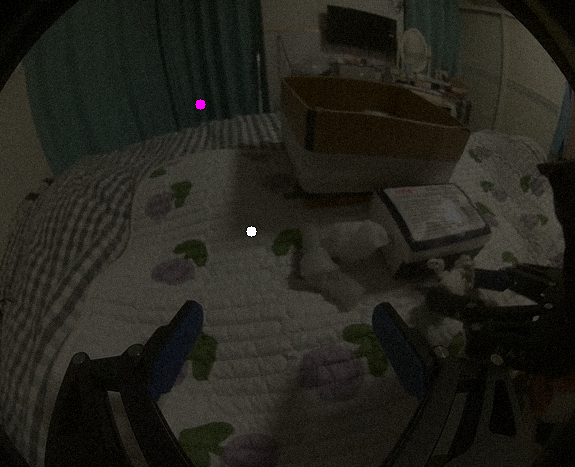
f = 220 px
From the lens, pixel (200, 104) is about 67.7 inches away.
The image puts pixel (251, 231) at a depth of 9.0 inches.
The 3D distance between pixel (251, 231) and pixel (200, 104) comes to 81.1 inches.
